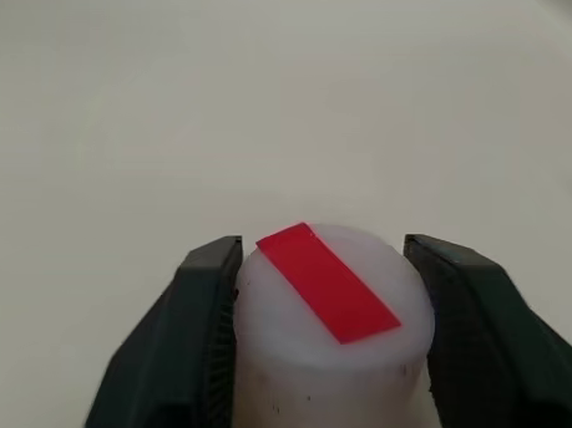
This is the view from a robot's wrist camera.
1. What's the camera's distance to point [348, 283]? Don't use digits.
Eight centimetres
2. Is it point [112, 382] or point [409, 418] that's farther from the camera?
Point [409, 418]
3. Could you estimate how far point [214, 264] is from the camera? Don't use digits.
Eight centimetres
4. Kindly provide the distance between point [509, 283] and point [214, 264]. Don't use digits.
Four centimetres
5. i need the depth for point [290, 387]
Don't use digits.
Eight centimetres
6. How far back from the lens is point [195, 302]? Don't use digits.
Seven centimetres
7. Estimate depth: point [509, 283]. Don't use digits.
Seven centimetres
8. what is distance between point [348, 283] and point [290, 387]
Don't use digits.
Two centimetres
